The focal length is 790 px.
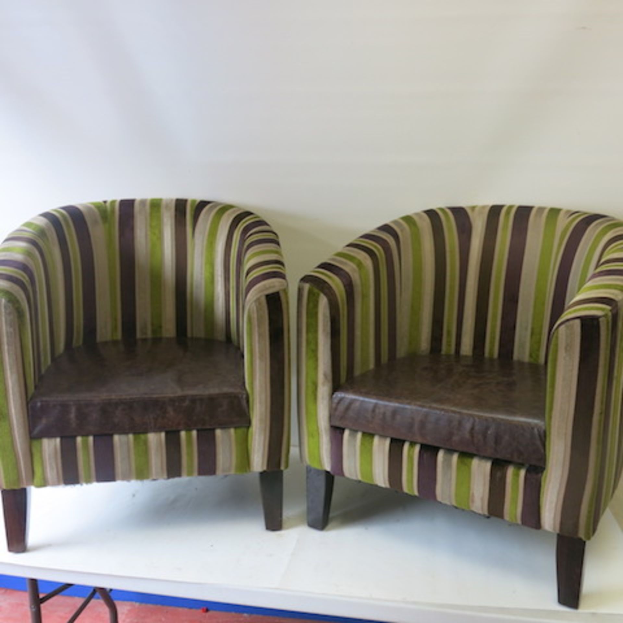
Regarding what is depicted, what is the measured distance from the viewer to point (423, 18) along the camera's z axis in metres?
2.09

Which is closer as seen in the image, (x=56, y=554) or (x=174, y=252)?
(x=56, y=554)

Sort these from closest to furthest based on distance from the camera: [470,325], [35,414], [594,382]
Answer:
[594,382] < [35,414] < [470,325]

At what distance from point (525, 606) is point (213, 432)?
783mm

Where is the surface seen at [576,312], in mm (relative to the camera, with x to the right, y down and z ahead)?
(518, 2, 1538)

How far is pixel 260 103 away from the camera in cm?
226

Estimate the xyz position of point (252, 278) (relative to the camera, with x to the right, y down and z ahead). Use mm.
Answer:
(-138, -78, 1846)

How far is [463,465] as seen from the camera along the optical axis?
5.55 feet

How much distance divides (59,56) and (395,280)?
1187 millimetres

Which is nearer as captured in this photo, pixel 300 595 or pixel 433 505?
pixel 300 595

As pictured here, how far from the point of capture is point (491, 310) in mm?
2107

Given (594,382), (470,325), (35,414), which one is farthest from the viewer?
(470,325)

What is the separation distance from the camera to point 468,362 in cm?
204

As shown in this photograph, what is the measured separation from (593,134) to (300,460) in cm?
124

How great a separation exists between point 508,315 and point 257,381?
717 millimetres

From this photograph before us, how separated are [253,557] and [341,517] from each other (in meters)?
0.28

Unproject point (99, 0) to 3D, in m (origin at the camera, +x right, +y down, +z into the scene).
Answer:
(-0.60, -0.88, 2.23)

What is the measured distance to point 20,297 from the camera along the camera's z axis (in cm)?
176

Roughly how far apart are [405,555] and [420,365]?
0.47 m

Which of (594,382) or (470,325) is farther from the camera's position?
(470,325)

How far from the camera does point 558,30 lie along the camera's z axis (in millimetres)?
2025

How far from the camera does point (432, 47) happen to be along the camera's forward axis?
2.11 m

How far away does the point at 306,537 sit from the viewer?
1.93 metres
